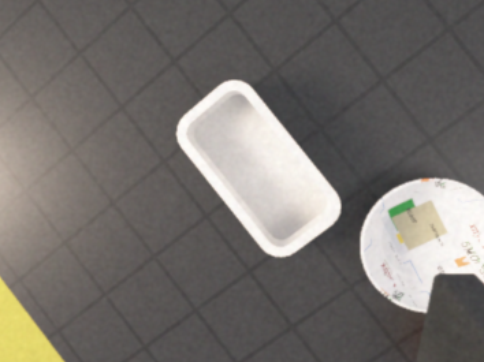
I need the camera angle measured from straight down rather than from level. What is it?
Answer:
7 deg.
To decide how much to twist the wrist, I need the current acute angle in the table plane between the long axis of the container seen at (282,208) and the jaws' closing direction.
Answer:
51 deg.
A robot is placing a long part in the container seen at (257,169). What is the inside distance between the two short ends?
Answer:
11.8 centimeters.
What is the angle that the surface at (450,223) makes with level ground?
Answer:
1 deg.
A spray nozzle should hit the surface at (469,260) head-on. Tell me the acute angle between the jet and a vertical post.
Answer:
43 deg.
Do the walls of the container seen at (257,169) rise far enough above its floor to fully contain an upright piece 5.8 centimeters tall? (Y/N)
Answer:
N.
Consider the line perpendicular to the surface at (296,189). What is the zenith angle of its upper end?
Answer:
0 deg.
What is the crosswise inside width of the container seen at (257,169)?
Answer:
5.4 centimeters.
